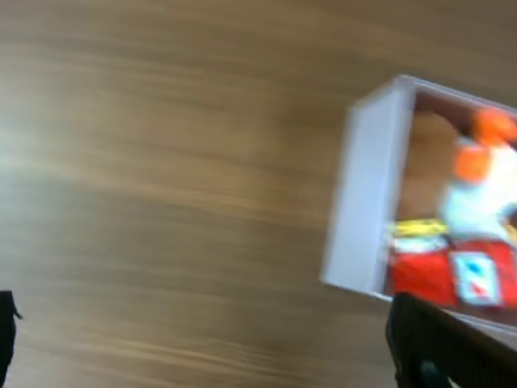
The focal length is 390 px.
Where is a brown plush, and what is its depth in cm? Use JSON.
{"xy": [433, 135], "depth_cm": 34.2}
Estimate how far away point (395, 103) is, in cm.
34.7
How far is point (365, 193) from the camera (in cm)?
35.7
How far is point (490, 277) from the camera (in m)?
0.325
